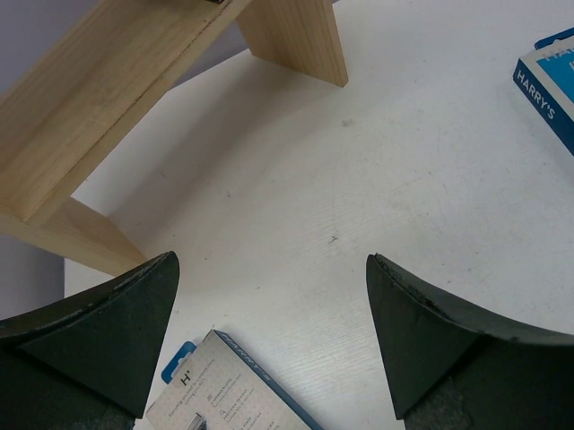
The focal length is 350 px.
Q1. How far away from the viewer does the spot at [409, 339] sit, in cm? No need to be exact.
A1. ~10cm.

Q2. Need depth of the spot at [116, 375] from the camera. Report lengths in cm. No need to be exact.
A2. ~9cm.

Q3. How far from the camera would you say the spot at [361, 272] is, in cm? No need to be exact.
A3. ~39cm.

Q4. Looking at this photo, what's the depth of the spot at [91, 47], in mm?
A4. ~365mm.

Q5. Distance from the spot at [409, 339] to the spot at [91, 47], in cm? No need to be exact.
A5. ~42cm.

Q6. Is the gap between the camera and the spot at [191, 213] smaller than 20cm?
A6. No.

